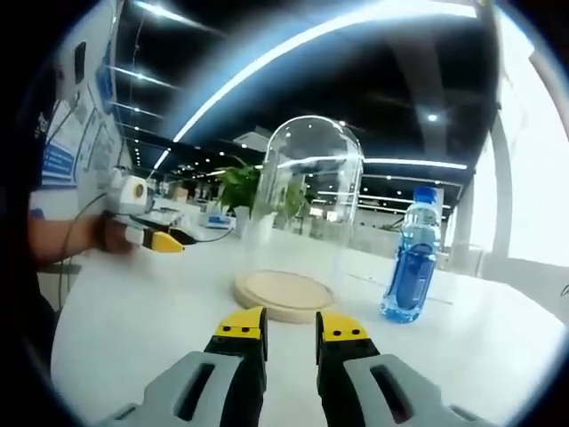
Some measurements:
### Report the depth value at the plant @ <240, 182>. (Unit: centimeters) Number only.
62.7

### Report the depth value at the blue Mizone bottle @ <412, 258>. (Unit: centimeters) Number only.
22.6

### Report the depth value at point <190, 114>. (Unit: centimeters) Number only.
312.4

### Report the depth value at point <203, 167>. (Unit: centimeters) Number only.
473.7

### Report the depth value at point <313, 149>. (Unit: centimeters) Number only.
23.1

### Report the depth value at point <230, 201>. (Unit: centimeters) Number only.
67.5

